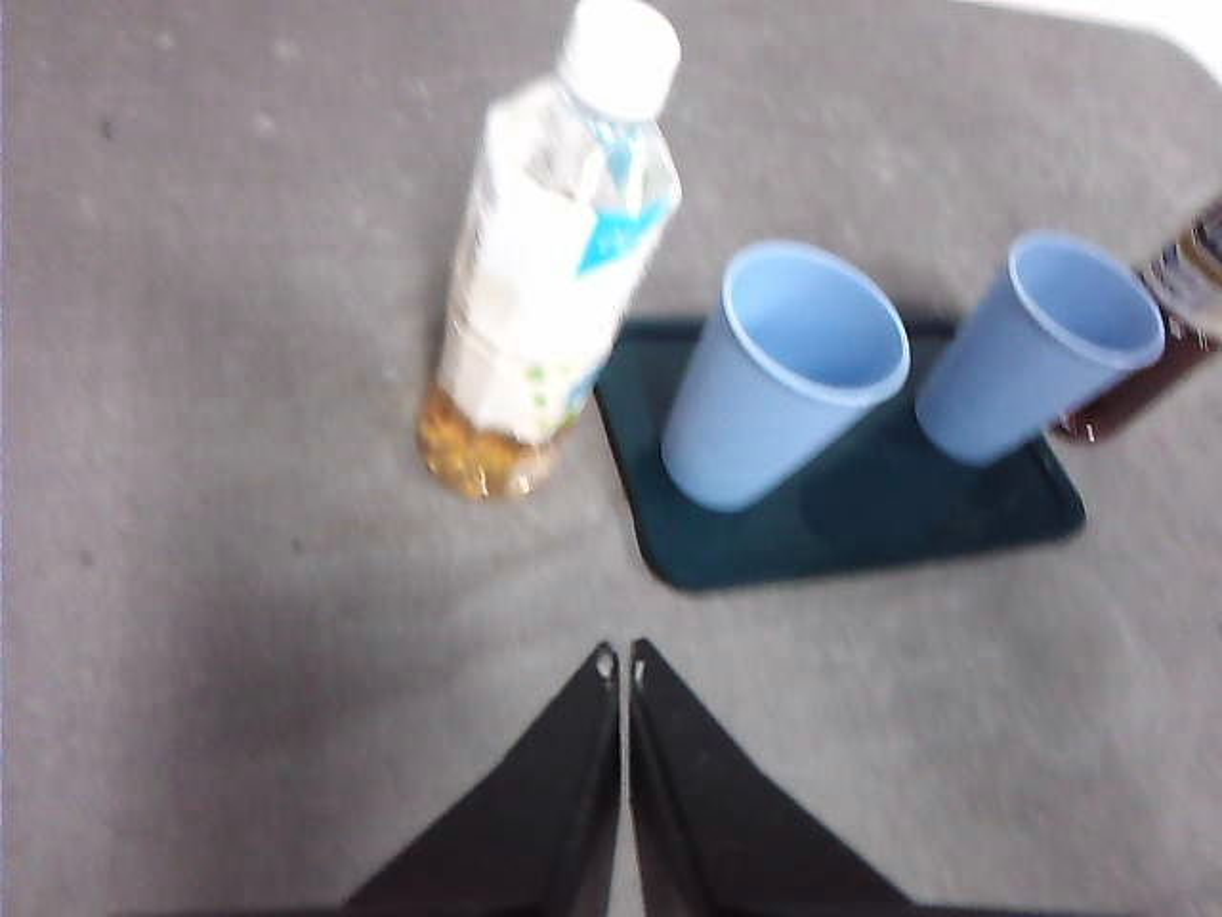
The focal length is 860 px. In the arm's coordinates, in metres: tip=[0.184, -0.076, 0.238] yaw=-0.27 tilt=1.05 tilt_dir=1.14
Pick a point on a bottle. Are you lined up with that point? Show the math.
Bottle: pixel (575, 190)
Where the gripper would land if it went straight down: below the picture
Error right in the picture: about -0.006 m
Error up in the picture: about 0.165 m
Picture right, in the arm's axes = (cos(yaw), sin(yaw)) = (cos(-0.27), sin(-0.27)) = (0.964, -0.267)
Picture up, in the arm's axes = (-sin(yaw), cos(yaw)) = (0.267, 0.964)
Move = error right * picture right + error up * picture up = -0.006 * (0.964, -0.267) + 0.165 * (0.267, 0.964) = (0.038, 0.161) m
Target = tip + move = (0.184, -0.076) + (0.038, 0.161) = (0.222, 0.085) m
Distance to move = sqrt(0.038^2 + 0.161^2) = 0.165 m
Lined up (within 0.02 m)? 0.165 >= 0.02, so no
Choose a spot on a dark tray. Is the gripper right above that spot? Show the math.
Dark tray: pixel (881, 501)
Where the gripper would land if it went straight down: below the picture
Error right in the picture: about 0.193 m
Error up in the picture: about 0.208 m
Picture right, in the arm's axes = (cos(yaw), sin(yaw)) = (cos(-0.27), sin(-0.27)) = (0.964, -0.267)
Picture up, in the arm's axes = (-sin(yaw), cos(yaw)) = (0.267, 0.964)
Move = error right * picture right + error up * picture up = 0.193 * (0.964, -0.267) + 0.208 * (0.267, 0.964) = (0.242, 0.149) m
Target = tip + move = (0.184, -0.076) + (0.242, 0.149) = (0.426, 0.073) m
Distance to move = sqrt(0.242^2 + 0.149^2) = 0.284 m
Lined up (within 0.02 m)? 0.284 >= 0.02, so no
